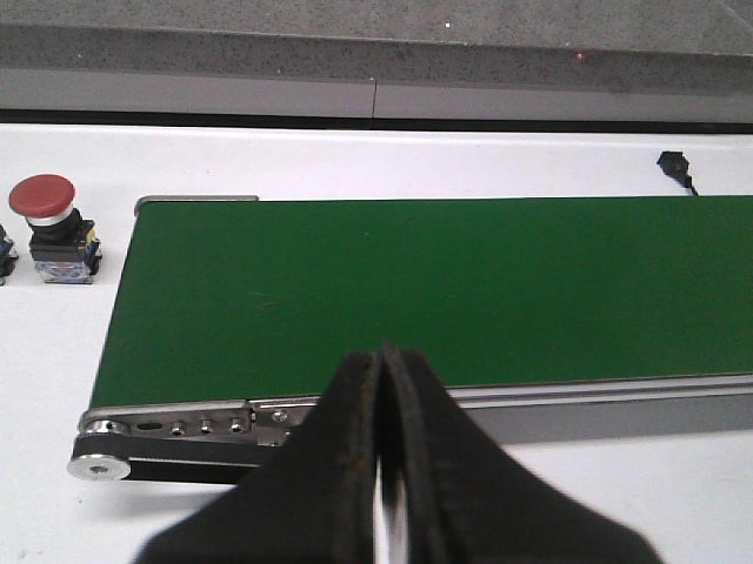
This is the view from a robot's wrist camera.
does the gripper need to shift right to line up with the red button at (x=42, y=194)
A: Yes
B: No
B
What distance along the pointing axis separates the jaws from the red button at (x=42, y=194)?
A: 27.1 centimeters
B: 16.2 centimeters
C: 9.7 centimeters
A
